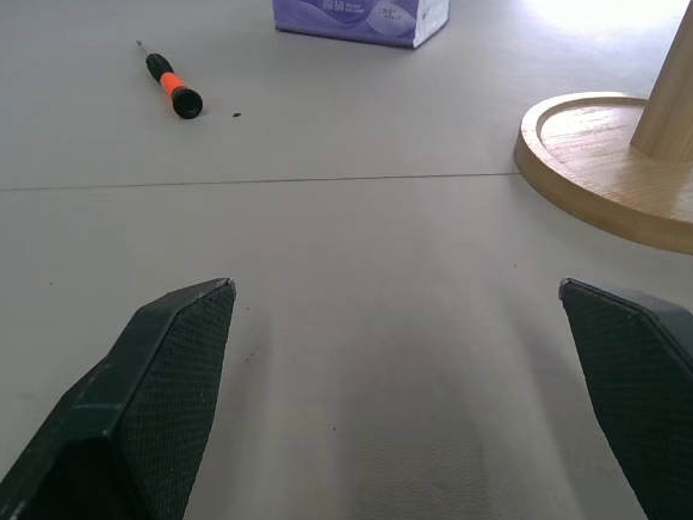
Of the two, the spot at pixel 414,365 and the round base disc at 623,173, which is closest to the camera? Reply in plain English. Of the round base disc at 623,173 and the spot at pixel 414,365, the one nearer the lens is the spot at pixel 414,365.
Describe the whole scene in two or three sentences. Two dark gripper fingers reach in from the lower corners over a pale grey surface with a thin seam running across it. Beyond them lie a small screwdriver with a black and orange handle on the left and part of a purple and white package at the top. On the right is a round base with a post rising from it.
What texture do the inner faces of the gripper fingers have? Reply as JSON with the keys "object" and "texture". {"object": "gripper fingers", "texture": "fine grid of small bumps"}
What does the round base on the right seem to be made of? It seems to be made of light-coloured wood.
